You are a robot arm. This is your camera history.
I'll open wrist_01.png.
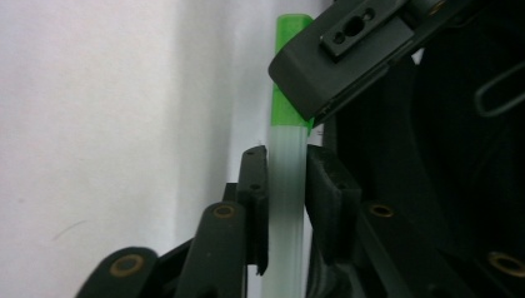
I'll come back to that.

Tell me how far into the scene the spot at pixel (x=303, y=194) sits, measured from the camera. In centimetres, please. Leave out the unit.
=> 9.6
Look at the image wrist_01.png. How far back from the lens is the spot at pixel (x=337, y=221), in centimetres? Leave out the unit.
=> 7.5
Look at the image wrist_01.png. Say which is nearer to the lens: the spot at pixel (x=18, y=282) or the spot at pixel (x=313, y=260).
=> spot at pixel (x=18, y=282)
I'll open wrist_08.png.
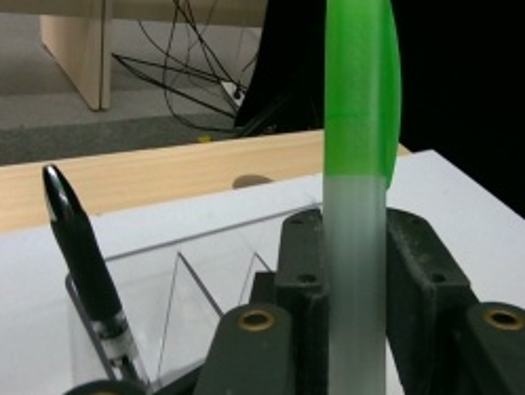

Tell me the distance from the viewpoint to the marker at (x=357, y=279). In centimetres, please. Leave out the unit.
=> 9.1
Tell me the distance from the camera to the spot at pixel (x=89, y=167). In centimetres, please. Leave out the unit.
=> 40.7
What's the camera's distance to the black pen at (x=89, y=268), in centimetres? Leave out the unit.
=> 15.3
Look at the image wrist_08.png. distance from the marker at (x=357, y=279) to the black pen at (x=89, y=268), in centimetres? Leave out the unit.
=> 9.7
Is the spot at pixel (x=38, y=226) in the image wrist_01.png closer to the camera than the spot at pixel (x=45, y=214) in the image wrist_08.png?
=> Yep.
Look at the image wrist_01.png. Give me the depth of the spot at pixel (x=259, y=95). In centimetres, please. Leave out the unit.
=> 15.5
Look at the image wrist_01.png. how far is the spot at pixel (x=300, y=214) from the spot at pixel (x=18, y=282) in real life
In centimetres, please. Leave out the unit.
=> 12.3
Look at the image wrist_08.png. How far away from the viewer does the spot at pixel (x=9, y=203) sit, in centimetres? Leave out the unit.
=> 35.2
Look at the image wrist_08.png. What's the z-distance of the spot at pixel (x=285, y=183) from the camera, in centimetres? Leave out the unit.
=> 42.1
